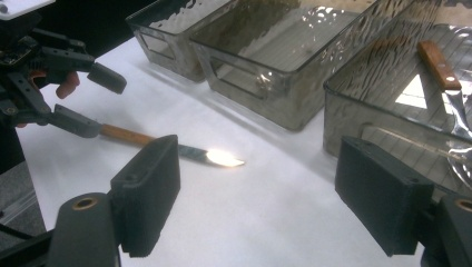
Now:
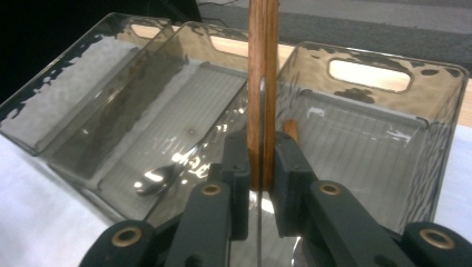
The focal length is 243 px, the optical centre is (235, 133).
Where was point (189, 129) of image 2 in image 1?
[306, 52]
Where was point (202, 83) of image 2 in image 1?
[316, 21]
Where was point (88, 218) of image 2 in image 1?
[202, 109]
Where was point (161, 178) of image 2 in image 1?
hidden
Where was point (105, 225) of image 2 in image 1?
[219, 114]
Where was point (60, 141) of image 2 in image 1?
[196, 30]
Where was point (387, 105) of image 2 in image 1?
out of view
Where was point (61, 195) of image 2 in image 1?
[174, 92]
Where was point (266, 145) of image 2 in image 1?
moved
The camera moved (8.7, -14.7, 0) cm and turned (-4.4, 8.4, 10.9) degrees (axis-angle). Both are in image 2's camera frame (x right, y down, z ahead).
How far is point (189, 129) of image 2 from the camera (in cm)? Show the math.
Same point in image 1: (306, 52)
Lens distortion: small
Corrected for the turn = (306, 52) rotated by (4.4, -8.4, -10.9) degrees = (252, 24)
Parallax in y = 24 − 129 = -105 px
Pixels from centre = 24 − 133 = -109 px
Depth = (focal length × move down − pixels from centre × move ahead) / parallax = (243 × (-14.7) − (-109) × 0) / (-105) = (-3572.1 − 0) / (-105) = -3572.1 / (-105) = 34.0 cm
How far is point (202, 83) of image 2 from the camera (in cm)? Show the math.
Same point in image 1: (316, 21)
Lens distortion: small
Corrected for the turn = (316, 21) rotated by (4.4, -8.4, -10.9) degrees = (256, -9)
Parallax in y = -9 − 83 = -92 px
Pixels from centre = -9 − 133 = -142 px
Depth = (focal length × move down − pixels from centre × move ahead) / parallax = (243 × (-14.7) − (-142) × 0) / (-92) = (-3572.1 − 0) / (-92) = -3572.1 / (-92) = 38.8 cm
